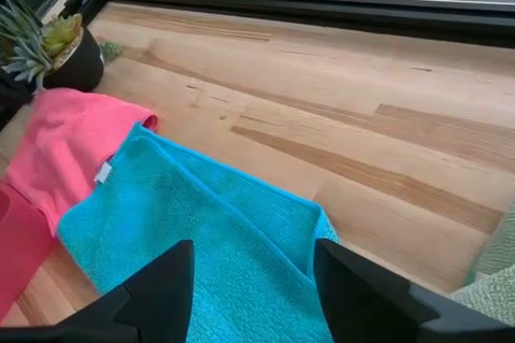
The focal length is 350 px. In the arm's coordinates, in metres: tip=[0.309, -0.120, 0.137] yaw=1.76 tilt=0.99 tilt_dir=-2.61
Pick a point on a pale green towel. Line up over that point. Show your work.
Pale green towel: pixel (513, 294)
Going straight down, the gripper lands at: (346, 332)
Gap right in the picture ≈ 0.083 m
Gap up in the picture ≈ 0.001 m
Picture right, in the arm's axes = (cos(yaw), sin(yaw)) = (cos(1.76), sin(1.76)) = (-0.188, 0.982)
Picture up, in the arm's axes = (-sin(yaw), cos(yaw)) = (-0.982, -0.188)
Move = gap right × picture right + gap up × picture up = 0.083 × (-0.188, 0.982) + 0.001 × (-0.982, -0.188) = (-0.017, 0.081) m
Goal = tip + move = (0.309, -0.120) + (-0.017, 0.081) = (0.292, -0.039) m
Distance to move = √((-0.017)² + 0.081²) = 0.083 m
Lined up already (within 0.02 m)? 0.083 ≥ 0.02, so no
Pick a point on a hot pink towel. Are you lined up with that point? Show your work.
Hot pink towel: pixel (81, 124)
Going straight down, the gripper lands at: (346, 332)
Gap right in the picture ≈ -0.244 m
Gap up in the picture ≈ 0.237 m
Picture right, in the arm's axes = (cos(yaw), sin(yaw)) = (cos(1.76), sin(1.76)) = (-0.188, 0.982)
Picture up, in the arm's axes = (-sin(yaw), cos(yaw)) = (-0.982, -0.188)
Move = gap right × picture right + gap up × picture up = -0.244 × (-0.188, 0.982) + 0.237 × (-0.982, -0.188) = (-0.187, -0.284) m
Goal = tip + move = (0.309, -0.120) + (-0.187, -0.284) = (0.122, -0.404) m
Distance to move = √((-0.187)² + (-0.284)²) = 0.340 m
Lined up (within 0.02 m)? 0.340 ≥ 0.02, so no
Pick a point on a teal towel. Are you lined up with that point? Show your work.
Teal towel: pixel (171, 197)
Going straight down, the gripper lands at: (346, 332)
Gap right in the picture ≈ -0.136 m
Gap up in the picture ≈ 0.130 m
Picture right, in the arm's axes = (cos(yaw), sin(yaw)) = (cos(1.76), sin(1.76)) = (-0.188, 0.982)
Picture up, in the arm's axes = (-sin(yaw), cos(yaw)) = (-0.982, -0.188)
Move = gap right × picture right + gap up × picture up = -0.136 × (-0.188, 0.982) + 0.130 × (-0.982, -0.188) = (-0.102, -0.158) m
Goal = tip + move = (0.309, -0.120) + (-0.102, -0.158) = (0.207, -0.278) m
Distance to move = √((-0.102)² + (-0.158)²) = 0.188 m
Lined up (within 0.02 m)? 0.188 ≥ 0.02, so no
